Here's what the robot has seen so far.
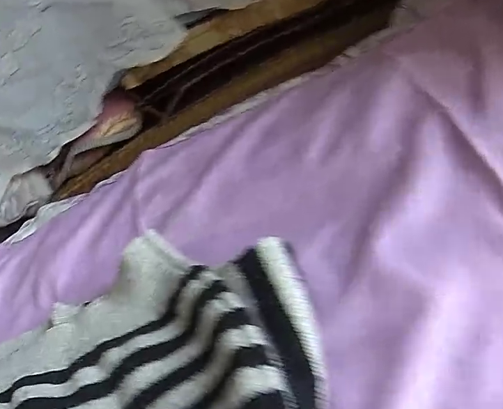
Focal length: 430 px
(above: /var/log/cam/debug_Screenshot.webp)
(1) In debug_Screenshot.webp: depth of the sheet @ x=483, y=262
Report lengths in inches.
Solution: 7.5
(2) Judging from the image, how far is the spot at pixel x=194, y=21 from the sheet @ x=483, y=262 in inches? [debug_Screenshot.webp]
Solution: 18.4
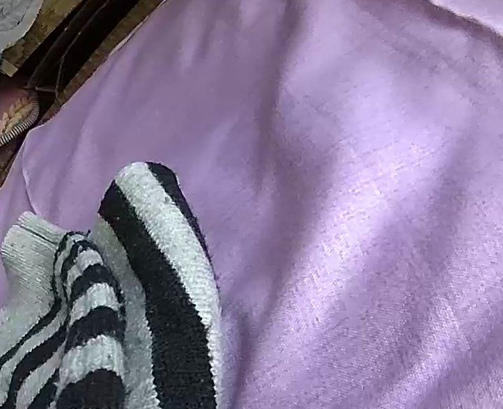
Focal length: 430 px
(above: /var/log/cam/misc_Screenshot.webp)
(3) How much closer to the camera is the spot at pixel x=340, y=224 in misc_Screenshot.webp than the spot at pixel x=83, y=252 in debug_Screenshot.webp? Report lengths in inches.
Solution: 9.8
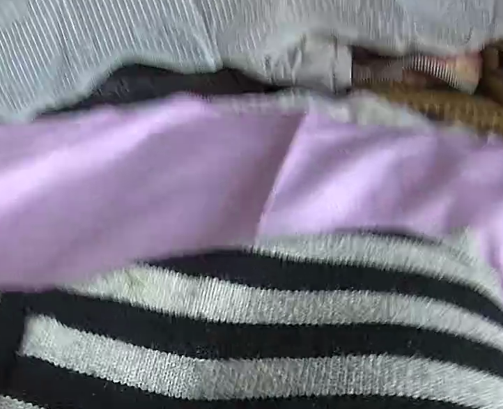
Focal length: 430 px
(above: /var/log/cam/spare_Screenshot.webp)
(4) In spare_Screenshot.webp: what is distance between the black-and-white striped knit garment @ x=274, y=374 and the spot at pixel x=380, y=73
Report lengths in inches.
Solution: 16.6
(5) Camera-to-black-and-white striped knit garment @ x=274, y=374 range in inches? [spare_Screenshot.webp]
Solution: 4.8
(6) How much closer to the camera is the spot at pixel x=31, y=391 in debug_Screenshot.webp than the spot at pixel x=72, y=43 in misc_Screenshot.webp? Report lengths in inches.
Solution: 10.0
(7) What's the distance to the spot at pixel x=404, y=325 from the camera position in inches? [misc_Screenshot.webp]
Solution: 3.5
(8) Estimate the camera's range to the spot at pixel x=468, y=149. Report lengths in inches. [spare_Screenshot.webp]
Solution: 12.2
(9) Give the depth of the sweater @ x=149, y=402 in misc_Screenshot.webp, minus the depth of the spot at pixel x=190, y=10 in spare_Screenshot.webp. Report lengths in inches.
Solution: -14.5
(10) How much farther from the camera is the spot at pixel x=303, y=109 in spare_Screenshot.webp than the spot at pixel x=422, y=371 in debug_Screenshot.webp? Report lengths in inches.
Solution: 8.6
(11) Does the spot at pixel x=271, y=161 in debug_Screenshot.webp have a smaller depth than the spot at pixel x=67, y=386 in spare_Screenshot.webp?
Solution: No
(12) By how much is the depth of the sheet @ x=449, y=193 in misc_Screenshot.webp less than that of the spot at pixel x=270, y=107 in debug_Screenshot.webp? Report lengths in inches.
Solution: 11.7
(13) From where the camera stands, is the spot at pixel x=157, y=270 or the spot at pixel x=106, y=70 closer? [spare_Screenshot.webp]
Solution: spot at pixel x=157, y=270
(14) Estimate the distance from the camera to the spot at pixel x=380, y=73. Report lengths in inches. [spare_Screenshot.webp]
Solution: 18.2
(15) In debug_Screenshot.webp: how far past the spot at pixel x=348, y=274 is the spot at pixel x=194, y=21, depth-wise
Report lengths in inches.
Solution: 12.1
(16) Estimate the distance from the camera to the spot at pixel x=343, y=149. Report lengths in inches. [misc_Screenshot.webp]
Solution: 5.3
